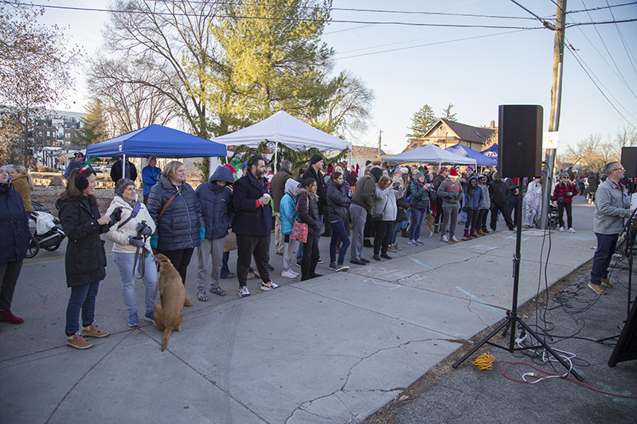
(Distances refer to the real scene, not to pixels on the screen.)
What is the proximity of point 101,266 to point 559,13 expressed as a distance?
15.1m

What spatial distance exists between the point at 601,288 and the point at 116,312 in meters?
7.09

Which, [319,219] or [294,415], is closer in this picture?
[294,415]

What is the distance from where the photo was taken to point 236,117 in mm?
17922

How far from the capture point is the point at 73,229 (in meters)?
3.47

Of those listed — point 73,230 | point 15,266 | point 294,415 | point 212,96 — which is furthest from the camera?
point 212,96

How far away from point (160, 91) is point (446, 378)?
86.5 ft

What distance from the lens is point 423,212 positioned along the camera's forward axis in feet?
31.1

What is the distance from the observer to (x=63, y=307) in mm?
4707

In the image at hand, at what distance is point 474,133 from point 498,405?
63.7m

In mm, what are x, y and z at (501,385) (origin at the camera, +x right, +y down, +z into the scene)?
(1581, 1502, 3195)

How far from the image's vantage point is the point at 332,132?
2461 centimetres

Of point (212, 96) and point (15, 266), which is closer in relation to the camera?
point (15, 266)

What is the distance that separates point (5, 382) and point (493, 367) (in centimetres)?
423

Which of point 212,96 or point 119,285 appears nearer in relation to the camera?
point 119,285

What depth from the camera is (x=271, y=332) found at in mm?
4055

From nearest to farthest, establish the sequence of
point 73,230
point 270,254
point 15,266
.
point 73,230, point 15,266, point 270,254

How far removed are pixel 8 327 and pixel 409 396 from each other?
14.2ft

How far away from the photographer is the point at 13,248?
13.2ft

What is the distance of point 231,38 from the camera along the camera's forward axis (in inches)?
689

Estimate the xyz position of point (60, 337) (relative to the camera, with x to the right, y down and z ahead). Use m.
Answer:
(-2.70, 1.32, 3.87)

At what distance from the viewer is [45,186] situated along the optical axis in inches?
993

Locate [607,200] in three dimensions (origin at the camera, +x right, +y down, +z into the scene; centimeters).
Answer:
(437, -17, 557)
